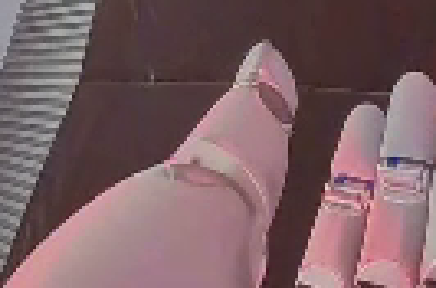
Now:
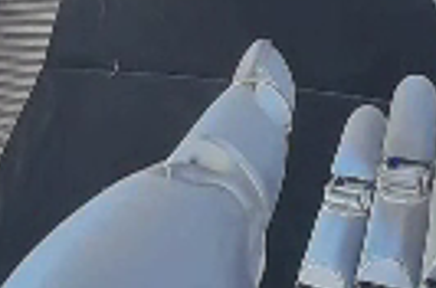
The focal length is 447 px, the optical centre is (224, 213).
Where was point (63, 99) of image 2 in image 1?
[101, 112]
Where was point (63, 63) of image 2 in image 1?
[99, 76]
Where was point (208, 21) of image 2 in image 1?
[244, 26]
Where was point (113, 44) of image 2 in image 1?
[148, 54]
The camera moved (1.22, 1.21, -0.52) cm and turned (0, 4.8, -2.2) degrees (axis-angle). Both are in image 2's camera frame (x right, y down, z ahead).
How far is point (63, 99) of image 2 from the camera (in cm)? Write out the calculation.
In image 1: (101, 112)
Lens distortion: too large to triangulate
Estimated depth ≈ 103.9 cm
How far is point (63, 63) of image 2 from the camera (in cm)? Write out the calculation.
In image 1: (99, 76)
Lens distortion: too large to triangulate
Estimated depth ≈ 106.5 cm
